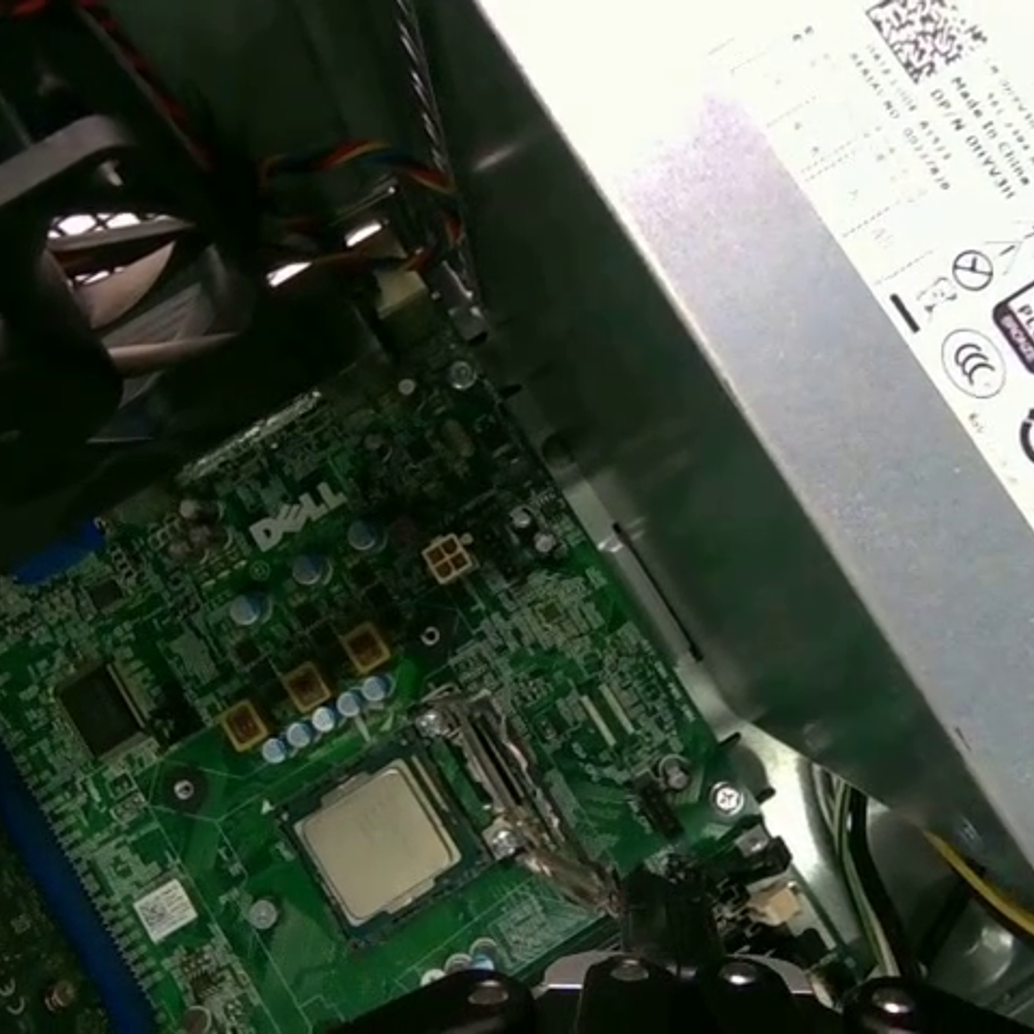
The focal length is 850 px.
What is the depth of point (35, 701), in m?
0.22
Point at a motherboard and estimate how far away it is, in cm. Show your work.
Position in the image: (334, 731)
Endpoints: (52, 906), (608, 569)
Size in the image = √((608 - 52)² + (906 - 569)²) = 650 px
Actual size ≈ 16.4 cm
Depth = focal length · actual size / size in the image = 850 · 16.4 / 650 = 21.4 cm
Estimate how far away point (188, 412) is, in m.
0.17
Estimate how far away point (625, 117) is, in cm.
9.2
